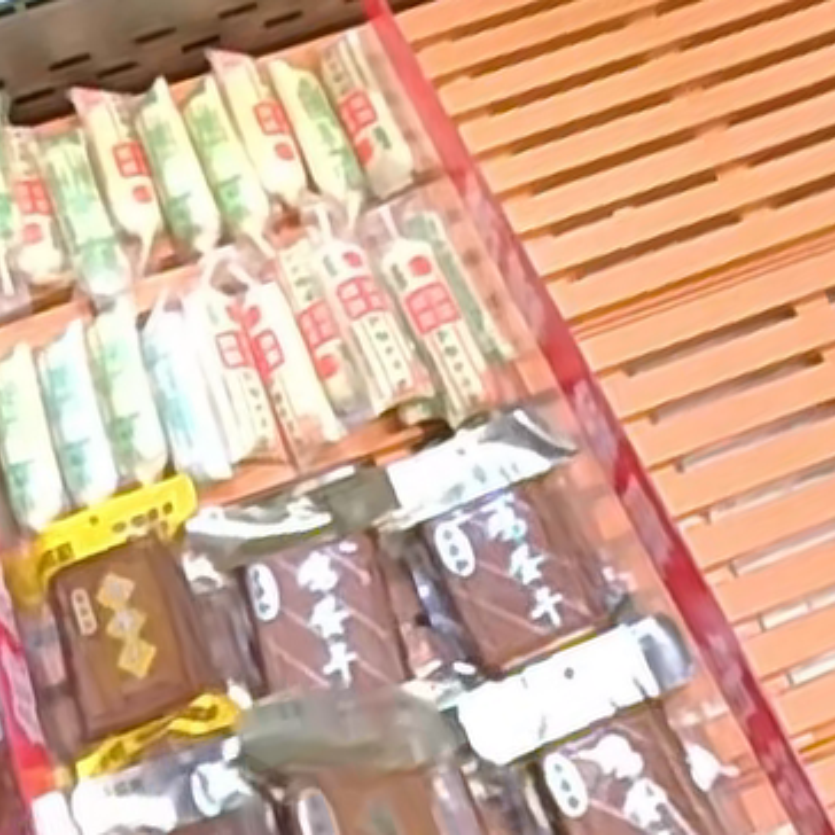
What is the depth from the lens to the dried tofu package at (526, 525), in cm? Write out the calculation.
Opposite edges: (458, 431), (550, 649)
Real span across the line of sight ≈ 13.4 cm
Apparent span = sqrt((550 - 458)^2 + (649 - 431)^2) = 237 px
Focal length ≈ 1490 px
Depth = focal length * real span / apparent span = 1490 * 13.4 / 237 = 84.2 cm
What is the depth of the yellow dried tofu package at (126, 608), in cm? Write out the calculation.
Opposite edges: (101, 500), (159, 754)
Real span across the line of sight ≈ 14.8 cm
Apparent span = sqrt((159 - 101)^2 + (754 - 500)^2) = 261 px
Depth = focal length * real span / apparent span = 1490 * 14.8 / 261 = 84.5 cm
